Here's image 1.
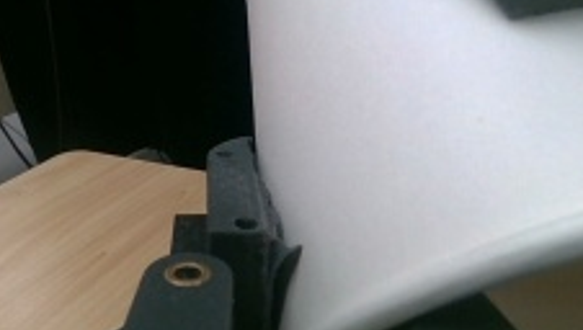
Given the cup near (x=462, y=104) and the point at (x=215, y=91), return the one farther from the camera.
The point at (x=215, y=91)

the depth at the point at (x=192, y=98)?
144.4 cm

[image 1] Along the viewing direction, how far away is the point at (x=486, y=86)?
7.0 cm

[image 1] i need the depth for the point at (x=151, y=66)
145.9 cm

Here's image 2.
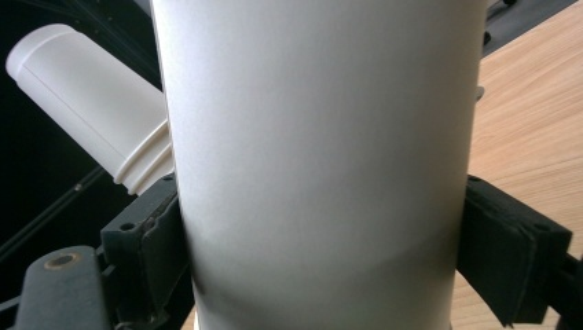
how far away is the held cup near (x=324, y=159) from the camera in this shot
5.5 cm

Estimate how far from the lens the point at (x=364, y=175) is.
5.7 cm

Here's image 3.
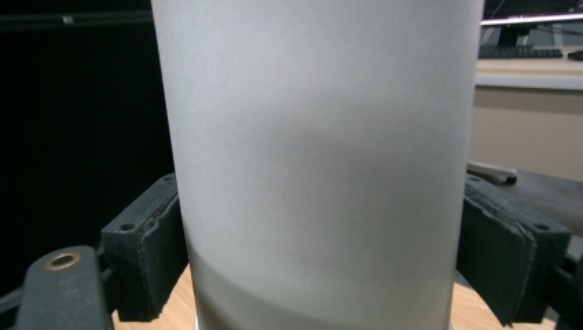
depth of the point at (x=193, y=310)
45.2 cm

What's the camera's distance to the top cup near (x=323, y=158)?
5.4 cm

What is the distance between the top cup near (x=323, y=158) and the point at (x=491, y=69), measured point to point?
144.9 cm

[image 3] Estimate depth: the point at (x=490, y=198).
7.5 cm

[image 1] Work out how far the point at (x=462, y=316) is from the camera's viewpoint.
6.8 cm

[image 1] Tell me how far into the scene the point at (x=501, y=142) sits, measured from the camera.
6.6 cm

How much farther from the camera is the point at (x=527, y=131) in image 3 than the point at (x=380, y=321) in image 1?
111.4 cm

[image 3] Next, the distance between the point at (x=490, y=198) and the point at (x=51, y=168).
135.9 cm

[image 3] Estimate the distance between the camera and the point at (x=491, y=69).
119.7 cm

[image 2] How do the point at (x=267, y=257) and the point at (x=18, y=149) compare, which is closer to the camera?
The point at (x=267, y=257)

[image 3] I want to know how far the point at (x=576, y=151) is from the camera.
111.1 cm

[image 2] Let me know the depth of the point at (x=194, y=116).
6.0 cm

